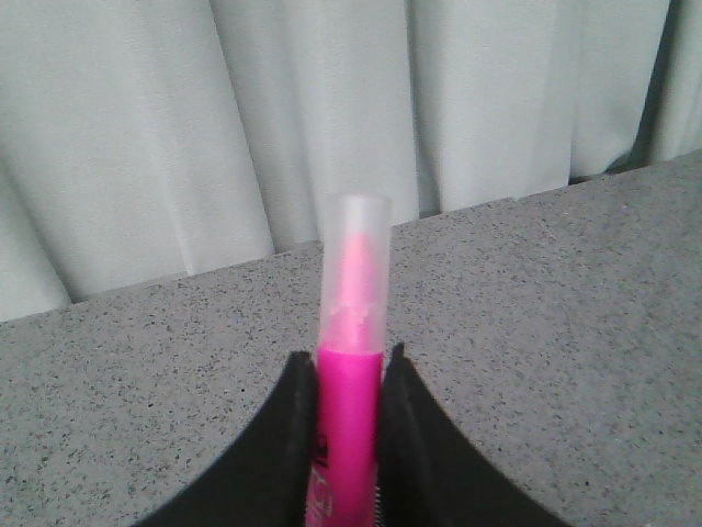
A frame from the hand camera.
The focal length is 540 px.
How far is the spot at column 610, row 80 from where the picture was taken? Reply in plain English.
Close to 49.5 centimetres.
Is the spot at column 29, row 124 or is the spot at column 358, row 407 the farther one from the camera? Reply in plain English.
The more distant is the spot at column 29, row 124.
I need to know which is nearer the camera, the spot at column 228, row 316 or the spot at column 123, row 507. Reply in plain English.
The spot at column 123, row 507, by the look of it.
